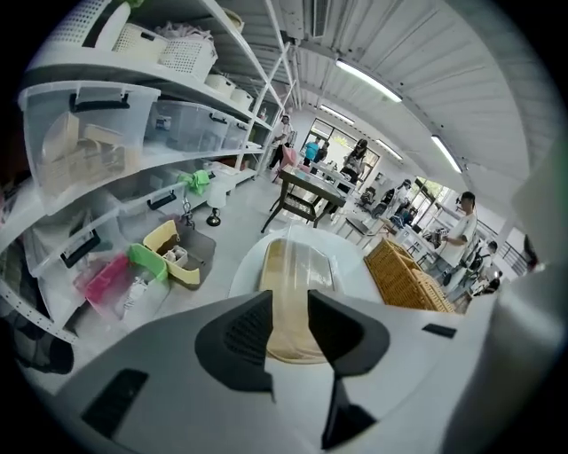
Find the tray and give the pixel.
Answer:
(297,275)

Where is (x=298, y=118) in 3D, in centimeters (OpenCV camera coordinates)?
(46.8, -409.3, 420.4)

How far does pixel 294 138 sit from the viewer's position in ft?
10.452

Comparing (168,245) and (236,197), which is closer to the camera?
(168,245)

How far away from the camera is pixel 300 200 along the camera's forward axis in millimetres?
1592

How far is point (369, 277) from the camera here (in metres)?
0.314

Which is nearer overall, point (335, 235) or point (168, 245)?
point (335, 235)

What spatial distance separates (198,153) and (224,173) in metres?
0.424

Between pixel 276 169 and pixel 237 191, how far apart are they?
2414 millimetres

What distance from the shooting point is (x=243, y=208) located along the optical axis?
155.1 centimetres

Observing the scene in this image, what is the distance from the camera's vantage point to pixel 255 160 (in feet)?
7.581

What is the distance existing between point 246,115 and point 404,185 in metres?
3.362

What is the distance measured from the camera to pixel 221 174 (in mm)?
1108

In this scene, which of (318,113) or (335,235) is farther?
(318,113)

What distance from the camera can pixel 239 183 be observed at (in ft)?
6.739

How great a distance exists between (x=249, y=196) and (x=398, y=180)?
5.468m

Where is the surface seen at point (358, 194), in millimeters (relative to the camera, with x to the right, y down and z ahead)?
(2813, -1259, 4784)

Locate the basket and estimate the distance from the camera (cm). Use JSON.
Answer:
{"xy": [404, 275], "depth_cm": 23.3}

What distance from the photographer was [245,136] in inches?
50.24
